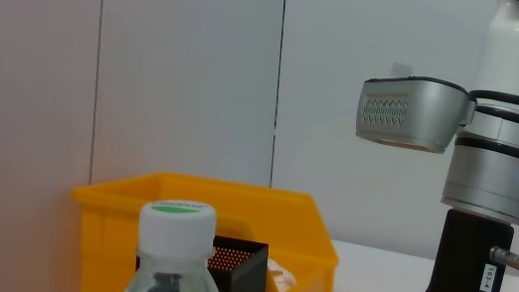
Prompt: What is the depth of the yellow bin seen at (276, 218) relative to the bottle cap seen at (177, 229), as seen from the camera: farther or closer?
a: farther
b: closer
Response: a: farther

Prompt: Is the yellow bin seen at (276, 218) to the right of the bottle cap seen at (177, 229) or to the left of it, in the image?
a: left
b: right
Response: b: right

Prompt: Does the bottle cap seen at (177, 229) measure wider than 0.05m?
a: No
b: Yes
Response: a: No

